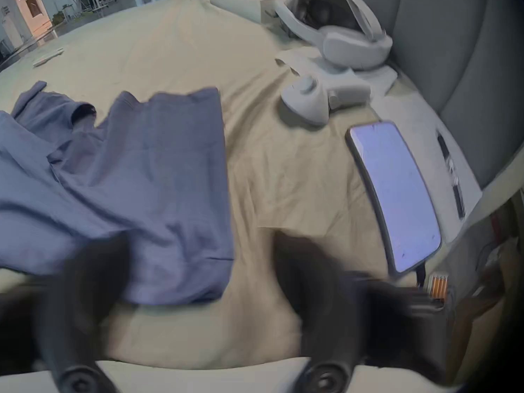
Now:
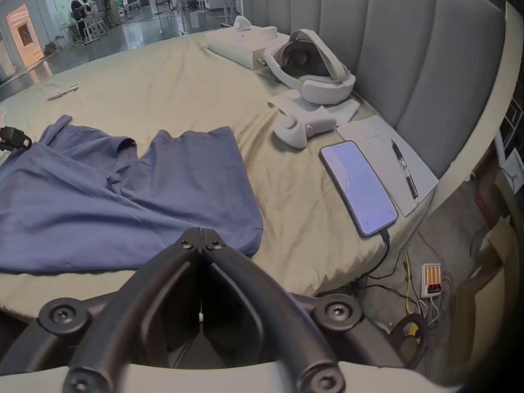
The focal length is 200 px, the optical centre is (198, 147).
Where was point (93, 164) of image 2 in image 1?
[48, 137]
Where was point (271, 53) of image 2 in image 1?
[284, 2]
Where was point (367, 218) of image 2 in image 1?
[403, 247]
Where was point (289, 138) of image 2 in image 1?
[303, 108]
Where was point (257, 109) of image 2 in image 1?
[260, 67]
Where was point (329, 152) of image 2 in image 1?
[360, 135]
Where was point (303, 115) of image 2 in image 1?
[324, 78]
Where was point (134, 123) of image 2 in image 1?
[102, 85]
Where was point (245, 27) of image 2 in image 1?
out of view
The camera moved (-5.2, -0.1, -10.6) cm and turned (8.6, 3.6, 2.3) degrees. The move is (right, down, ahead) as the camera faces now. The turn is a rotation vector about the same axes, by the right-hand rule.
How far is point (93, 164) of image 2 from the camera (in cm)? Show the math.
Same point in image 1: (48, 137)
Lens distortion: too large to triangulate
Depth by eye ≈ 33.4 cm
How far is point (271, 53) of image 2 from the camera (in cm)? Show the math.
Same point in image 1: (284, 2)
Lens distortion: too large to triangulate
Depth by eye ≈ 46.1 cm
